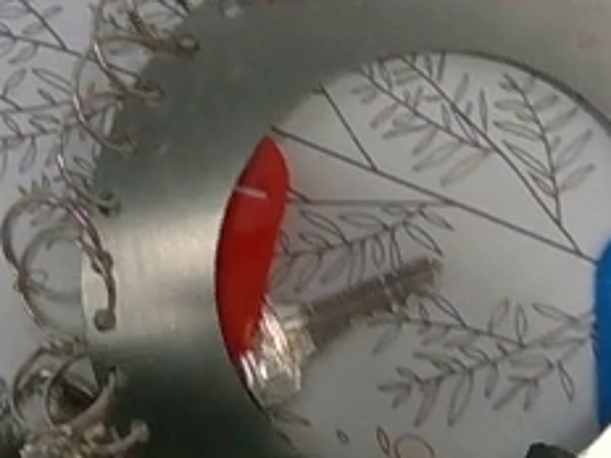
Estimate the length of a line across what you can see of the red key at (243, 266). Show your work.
Physical span ≈ 4.1 cm
Edge pixels: (226, 344), (271, 141)
Span in pixels = √((271 − 226)² + (344 − 141)²) = 208 px
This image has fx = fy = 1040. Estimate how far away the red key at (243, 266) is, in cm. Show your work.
Depth = focal length × physical span ÷ span in pixels = 1040 × 4.1 ÷ 208 = 20.5 cm
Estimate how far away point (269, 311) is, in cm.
20.9
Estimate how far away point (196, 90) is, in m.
0.20
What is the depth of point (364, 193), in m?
0.20
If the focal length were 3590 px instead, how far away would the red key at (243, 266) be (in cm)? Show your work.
Depth = focal length × physical span ÷ span in pixels = 3590 × 4.1 ÷ 208 = 70.8 cm
